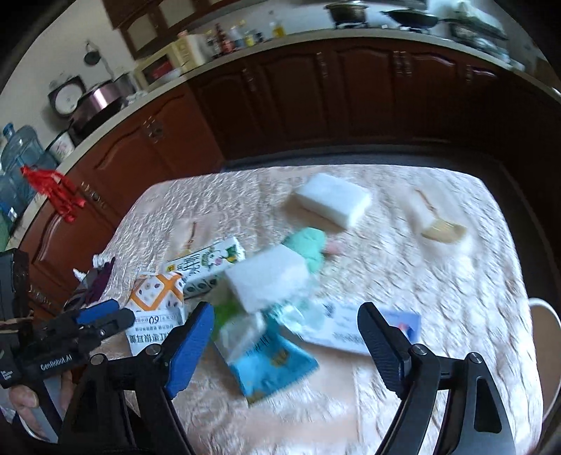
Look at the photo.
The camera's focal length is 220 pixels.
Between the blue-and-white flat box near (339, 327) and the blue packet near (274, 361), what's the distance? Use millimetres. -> 67 millimetres
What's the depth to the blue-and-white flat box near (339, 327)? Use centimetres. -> 18.7 centimetres
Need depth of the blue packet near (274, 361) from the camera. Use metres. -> 0.175 metres
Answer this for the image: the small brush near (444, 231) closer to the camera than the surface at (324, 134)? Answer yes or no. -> yes
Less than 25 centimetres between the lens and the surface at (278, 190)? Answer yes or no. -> no
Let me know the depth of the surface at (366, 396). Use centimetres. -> 15.3 centimetres
